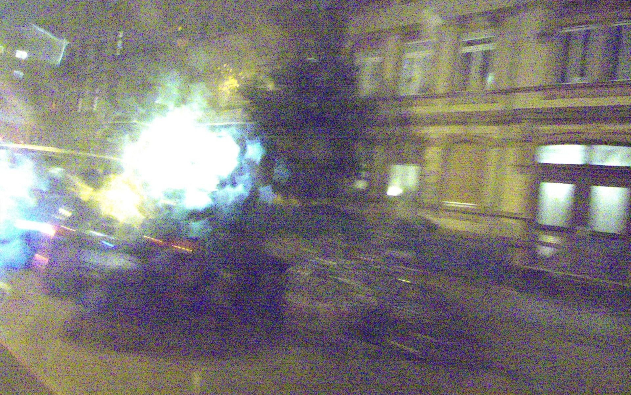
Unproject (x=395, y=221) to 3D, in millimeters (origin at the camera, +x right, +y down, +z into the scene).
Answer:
(2008, 380, 8334)

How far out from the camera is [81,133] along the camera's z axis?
24316 millimetres

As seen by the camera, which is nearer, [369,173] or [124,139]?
[369,173]

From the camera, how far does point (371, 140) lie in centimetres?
1217

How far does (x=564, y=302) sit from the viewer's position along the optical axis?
623 cm

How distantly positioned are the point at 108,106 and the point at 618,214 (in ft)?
89.9

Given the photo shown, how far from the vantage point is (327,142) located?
9186 mm

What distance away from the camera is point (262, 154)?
10842 millimetres

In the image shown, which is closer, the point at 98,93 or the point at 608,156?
the point at 608,156

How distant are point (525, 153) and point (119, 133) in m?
22.6

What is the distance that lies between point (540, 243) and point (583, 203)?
150 centimetres

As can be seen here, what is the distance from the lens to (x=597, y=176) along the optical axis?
8.94m

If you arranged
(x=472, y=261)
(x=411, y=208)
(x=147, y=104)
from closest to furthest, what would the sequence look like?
(x=472, y=261)
(x=411, y=208)
(x=147, y=104)

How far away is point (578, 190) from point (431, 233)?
4368 mm

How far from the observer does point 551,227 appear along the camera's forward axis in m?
9.44

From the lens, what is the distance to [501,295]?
6264 millimetres

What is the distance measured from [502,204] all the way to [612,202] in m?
2.59

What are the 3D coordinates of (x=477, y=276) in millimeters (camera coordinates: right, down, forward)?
(3346, 1398, 6749)

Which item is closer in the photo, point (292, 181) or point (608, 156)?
point (292, 181)

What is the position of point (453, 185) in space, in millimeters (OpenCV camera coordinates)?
(4534, -684, 10801)

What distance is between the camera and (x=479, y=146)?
10465 mm

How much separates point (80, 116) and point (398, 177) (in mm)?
24671

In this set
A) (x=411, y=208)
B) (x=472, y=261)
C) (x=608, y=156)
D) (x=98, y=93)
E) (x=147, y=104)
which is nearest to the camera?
(x=472, y=261)
